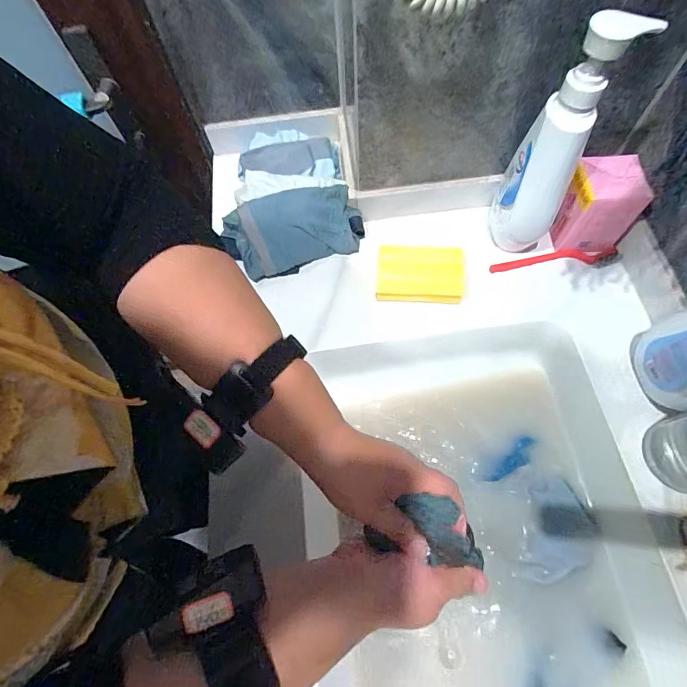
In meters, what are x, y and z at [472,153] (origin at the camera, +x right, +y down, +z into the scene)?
(0.158, -0.234, 0.500)

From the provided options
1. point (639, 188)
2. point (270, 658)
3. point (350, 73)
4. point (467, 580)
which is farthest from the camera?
point (350, 73)

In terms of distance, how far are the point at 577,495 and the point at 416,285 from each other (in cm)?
30.7

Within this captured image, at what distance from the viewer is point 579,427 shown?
484mm

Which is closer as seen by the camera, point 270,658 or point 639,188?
point 270,658

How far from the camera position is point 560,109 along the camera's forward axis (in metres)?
0.388

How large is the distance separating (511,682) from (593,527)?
0.589 feet

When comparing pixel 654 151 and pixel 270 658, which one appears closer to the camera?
pixel 270 658

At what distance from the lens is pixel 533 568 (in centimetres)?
45.4

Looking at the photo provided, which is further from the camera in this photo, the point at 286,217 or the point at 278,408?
the point at 286,217

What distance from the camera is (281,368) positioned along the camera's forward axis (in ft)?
1.028

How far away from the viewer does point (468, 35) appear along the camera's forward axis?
1.229ft

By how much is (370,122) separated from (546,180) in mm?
209

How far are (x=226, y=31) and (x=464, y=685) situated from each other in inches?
30.63

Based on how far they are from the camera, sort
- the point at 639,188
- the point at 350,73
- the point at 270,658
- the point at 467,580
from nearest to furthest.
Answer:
the point at 270,658, the point at 467,580, the point at 639,188, the point at 350,73

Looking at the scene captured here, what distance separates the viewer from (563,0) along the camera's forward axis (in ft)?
1.193

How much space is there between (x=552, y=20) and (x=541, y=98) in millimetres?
75

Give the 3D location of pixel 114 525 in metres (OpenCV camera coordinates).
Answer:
(-0.149, 0.118, 0.270)

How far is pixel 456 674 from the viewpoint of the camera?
42.2cm

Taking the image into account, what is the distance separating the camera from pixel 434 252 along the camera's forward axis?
1.669 ft

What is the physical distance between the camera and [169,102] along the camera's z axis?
54.7cm

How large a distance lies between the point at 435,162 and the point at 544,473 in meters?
0.401

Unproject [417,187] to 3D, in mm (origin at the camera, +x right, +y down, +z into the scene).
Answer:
(97, -205, 534)
